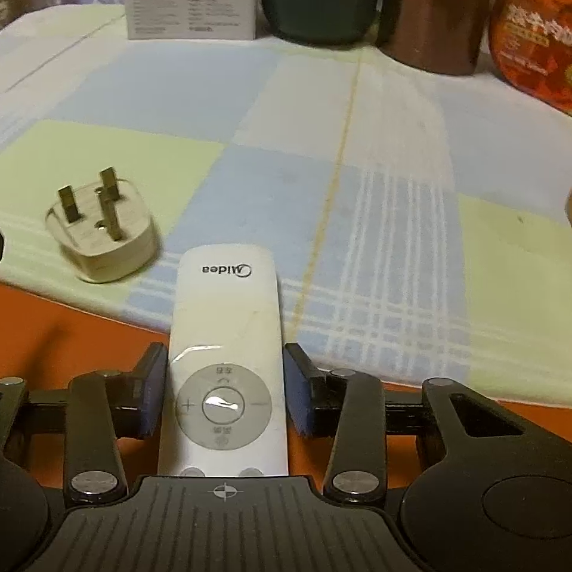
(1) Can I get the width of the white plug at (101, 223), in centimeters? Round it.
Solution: 4 cm
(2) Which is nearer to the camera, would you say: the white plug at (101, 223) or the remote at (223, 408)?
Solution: The remote
